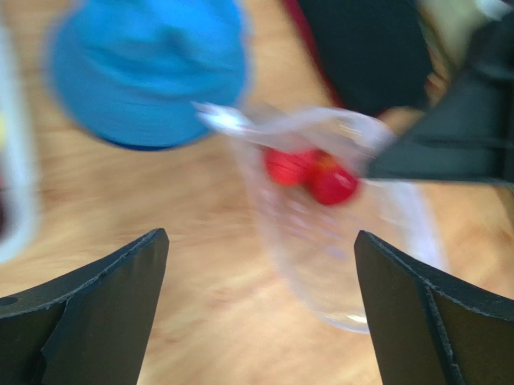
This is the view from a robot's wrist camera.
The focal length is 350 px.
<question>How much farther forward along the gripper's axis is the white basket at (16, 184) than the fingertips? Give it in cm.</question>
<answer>Around 10.5 centimetres forward.</answer>
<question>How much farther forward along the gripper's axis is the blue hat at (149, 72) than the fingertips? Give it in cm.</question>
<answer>Around 26.0 centimetres forward.</answer>
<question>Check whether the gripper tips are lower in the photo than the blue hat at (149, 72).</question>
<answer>Yes.</answer>
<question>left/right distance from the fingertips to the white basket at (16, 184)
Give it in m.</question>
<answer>That's 0.202 metres left.</answer>
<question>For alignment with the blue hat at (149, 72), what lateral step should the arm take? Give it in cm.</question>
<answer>Looks like 12.5 centimetres left.</answer>
